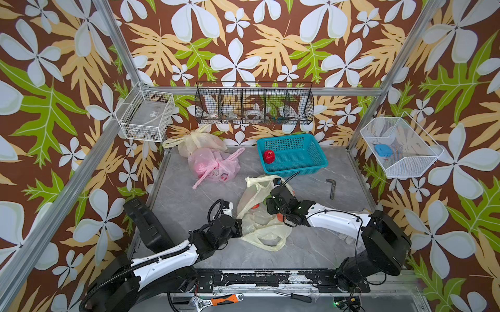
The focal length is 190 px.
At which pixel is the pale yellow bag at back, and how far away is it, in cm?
(200, 137), 107.0 cm
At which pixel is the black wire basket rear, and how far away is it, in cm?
(221, 102), 97.9 cm
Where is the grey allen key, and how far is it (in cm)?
(333, 182), 105.3 cm
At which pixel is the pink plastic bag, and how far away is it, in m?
(218, 167), 1.011 m
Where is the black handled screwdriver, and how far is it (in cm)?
(305, 298), 71.4 cm
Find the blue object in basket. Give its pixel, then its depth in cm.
(383, 150), 84.9 cm
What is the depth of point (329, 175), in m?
1.096
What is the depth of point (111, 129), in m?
0.719
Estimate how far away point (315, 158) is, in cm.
110.7
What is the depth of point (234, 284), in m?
0.759
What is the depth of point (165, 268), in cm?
49.6
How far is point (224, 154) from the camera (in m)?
1.076
